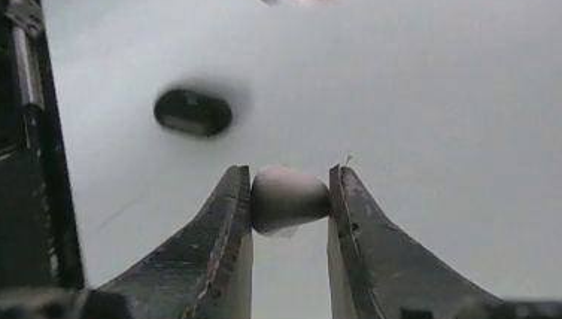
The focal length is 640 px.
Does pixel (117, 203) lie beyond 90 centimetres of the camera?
no

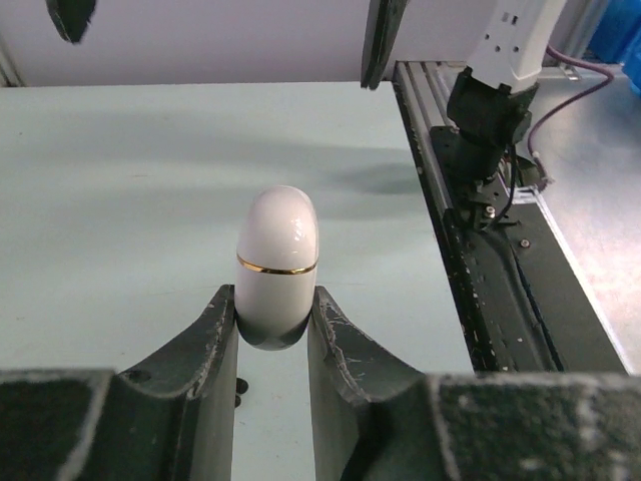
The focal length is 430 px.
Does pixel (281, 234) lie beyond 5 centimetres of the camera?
yes

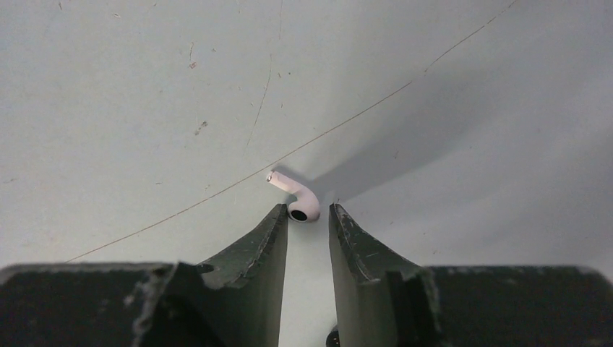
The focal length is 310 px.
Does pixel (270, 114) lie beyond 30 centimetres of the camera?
no

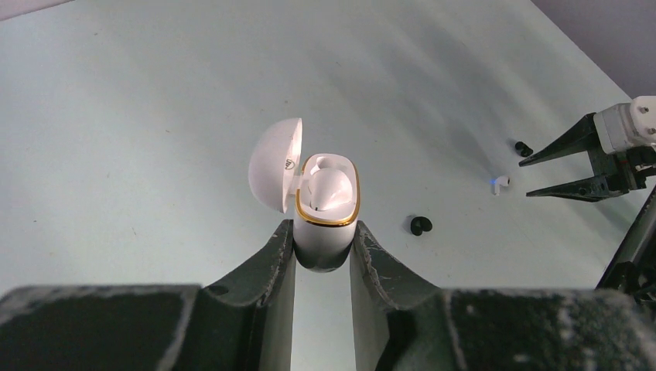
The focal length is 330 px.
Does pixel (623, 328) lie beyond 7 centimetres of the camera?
no

